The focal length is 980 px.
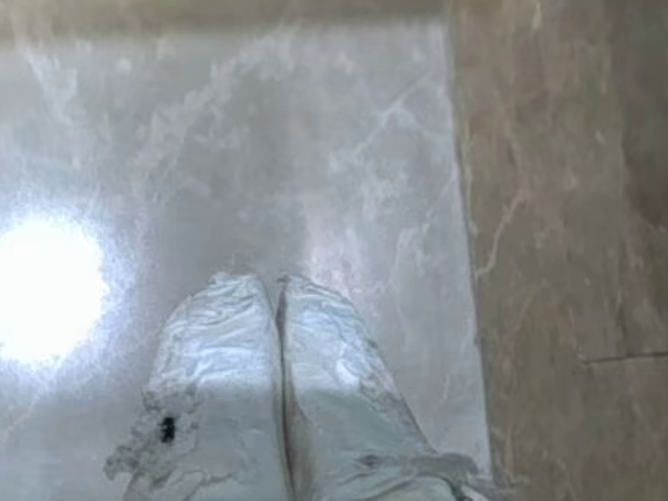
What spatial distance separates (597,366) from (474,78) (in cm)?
25.1

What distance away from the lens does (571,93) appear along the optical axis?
1.958 ft

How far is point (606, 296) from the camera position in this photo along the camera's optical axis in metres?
0.56

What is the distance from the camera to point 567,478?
0.61m

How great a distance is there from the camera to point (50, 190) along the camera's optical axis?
687 mm

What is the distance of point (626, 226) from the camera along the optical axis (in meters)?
0.54

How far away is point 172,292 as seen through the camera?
69.8 cm

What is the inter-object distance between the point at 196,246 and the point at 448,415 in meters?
0.22

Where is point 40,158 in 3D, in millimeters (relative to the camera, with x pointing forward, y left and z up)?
(689, 210, 65)

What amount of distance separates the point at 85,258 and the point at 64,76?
0.13 meters

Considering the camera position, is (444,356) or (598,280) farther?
(444,356)

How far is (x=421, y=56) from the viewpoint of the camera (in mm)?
773

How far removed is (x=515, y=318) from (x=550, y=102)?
144 millimetres

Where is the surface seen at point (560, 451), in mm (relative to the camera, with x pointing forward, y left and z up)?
(619, -138, -126)

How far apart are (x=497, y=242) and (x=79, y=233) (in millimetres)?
292

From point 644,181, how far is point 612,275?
0.188 feet

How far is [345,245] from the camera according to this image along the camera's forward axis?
73.2cm

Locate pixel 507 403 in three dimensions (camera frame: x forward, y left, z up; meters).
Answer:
(0.693, -0.118, -0.107)

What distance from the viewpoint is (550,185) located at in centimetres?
62.5
